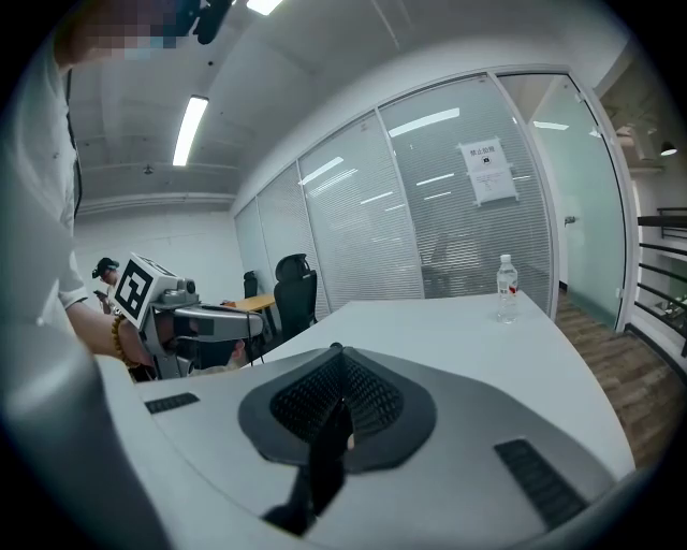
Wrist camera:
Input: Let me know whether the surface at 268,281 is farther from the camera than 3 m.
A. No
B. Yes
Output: A. No
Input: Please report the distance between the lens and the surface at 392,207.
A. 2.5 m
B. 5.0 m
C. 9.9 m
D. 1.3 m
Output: D. 1.3 m
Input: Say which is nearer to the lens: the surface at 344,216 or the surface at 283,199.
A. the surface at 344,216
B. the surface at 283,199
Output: A. the surface at 344,216
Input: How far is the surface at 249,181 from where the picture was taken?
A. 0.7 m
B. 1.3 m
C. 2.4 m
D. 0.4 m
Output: C. 2.4 m
